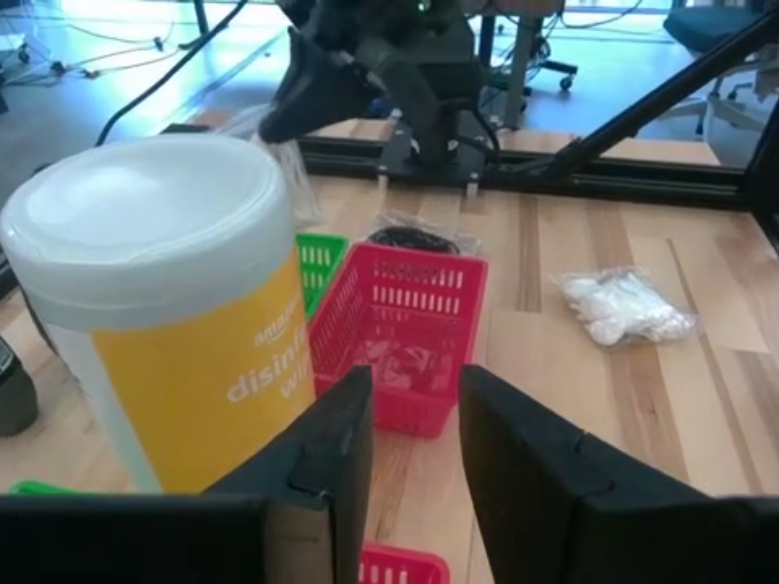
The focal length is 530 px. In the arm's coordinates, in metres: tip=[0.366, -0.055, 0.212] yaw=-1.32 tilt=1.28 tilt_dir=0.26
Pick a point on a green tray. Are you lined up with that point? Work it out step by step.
Green tray: at (323, 249)
Spot straight below the gripper: below the picture
Offset right in the picture ≈ -0.060 m
Offset up in the picture ≈ 0.315 m
Picture right, in the arm's axes = (cos(yaw), sin(yaw)) = (cos(-1.32), sin(-1.32)) = (0.248, -0.969)
Picture up, in the arm's axes = (-sin(yaw), cos(yaw)) = (0.969, 0.248)
Move = offset right * picture right + offset up * picture up = -0.060 * (0.248, -0.969) + 0.315 * (0.969, 0.248) = (0.290, 0.136) m
Target = tip + move = (0.366, -0.055) + (0.290, 0.136) = (0.656, 0.081) m
Length of the move = sqrt(0.290^2 + 0.136^2) = 0.320 m
Lined up (within 0.02 m)? 0.320 >= 0.02, so no
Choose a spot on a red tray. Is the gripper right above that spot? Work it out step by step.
Red tray: at (395, 323)
Spot straight below the gripper: below the picture
Offset right in the picture ≈ 0.000 m
Offset up in the picture ≈ 0.279 m
Picture right, in the arm's axes = (cos(yaw), sin(yaw)) = (cos(-1.32), sin(-1.32)) = (0.248, -0.969)
Picture up, in the arm's axes = (-sin(yaw), cos(yaw)) = (0.969, 0.248)
Move = offset right * picture right + offset up * picture up = 0.000 * (0.248, -0.969) + 0.279 * (0.969, 0.248) = (0.270, 0.069) m
Target = tip + move = (0.366, -0.055) + (0.270, 0.069) = (0.636, 0.014) m
Length of the move = sqrt(0.270^2 + 0.069^2) = 0.279 m
Lined up (within 0.02 m)? 0.279 >= 0.02, so no
